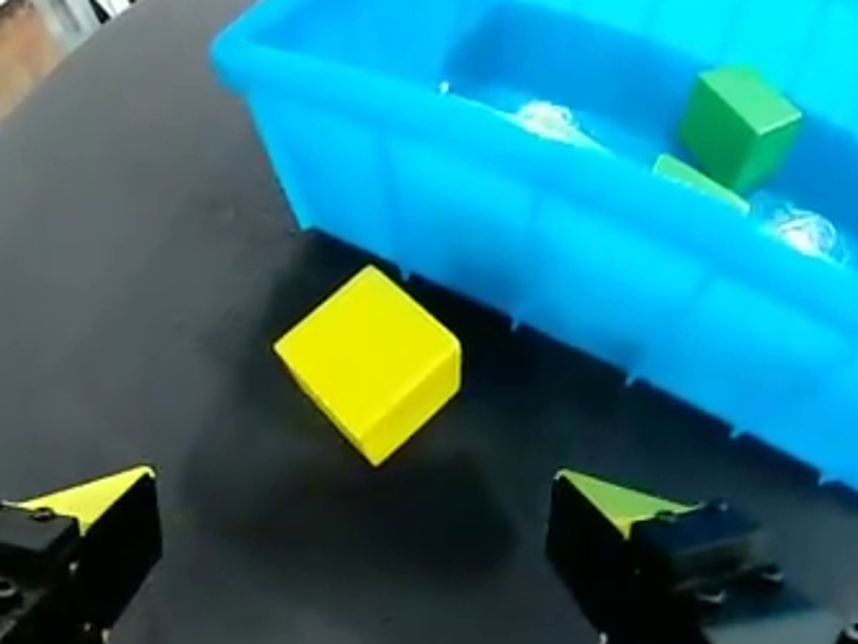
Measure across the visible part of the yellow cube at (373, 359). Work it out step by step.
Physical size ≈ 3.2 cm
Opposite edges: (321, 412), (423, 310)
Size in pixels = sqrt((423 - 321)^2 + (412 - 310)^2) = 144 px
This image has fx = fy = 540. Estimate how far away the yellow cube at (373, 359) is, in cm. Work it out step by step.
Depth = focal length * physical size / size in pixels = 540 * 3.2 / 144 = 12.0 cm
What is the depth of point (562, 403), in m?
0.132
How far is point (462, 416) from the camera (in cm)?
13.5
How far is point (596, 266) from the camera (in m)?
0.101
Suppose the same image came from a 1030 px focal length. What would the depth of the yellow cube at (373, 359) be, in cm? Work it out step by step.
Depth = focal length * physical size / size in pixels = 1030 * 3.2 / 144 = 22.9 cm
